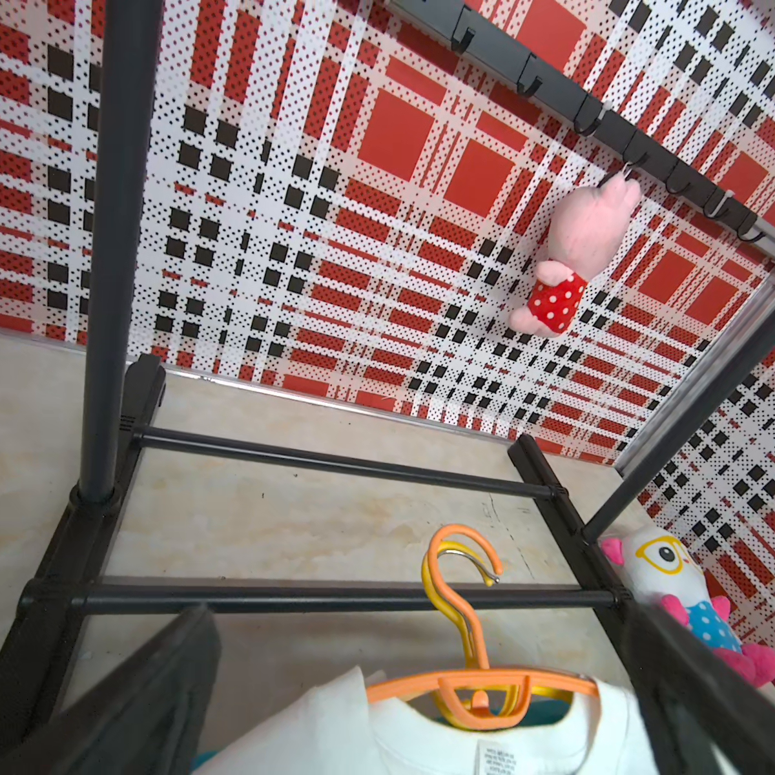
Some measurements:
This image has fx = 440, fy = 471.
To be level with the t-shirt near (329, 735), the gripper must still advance 1.8 in.
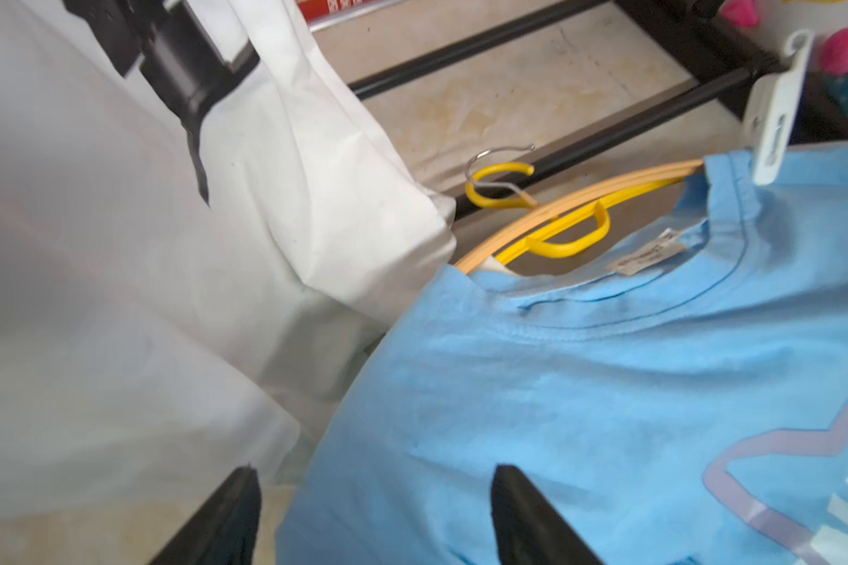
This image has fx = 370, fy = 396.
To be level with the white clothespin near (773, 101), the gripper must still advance 6.8 in.
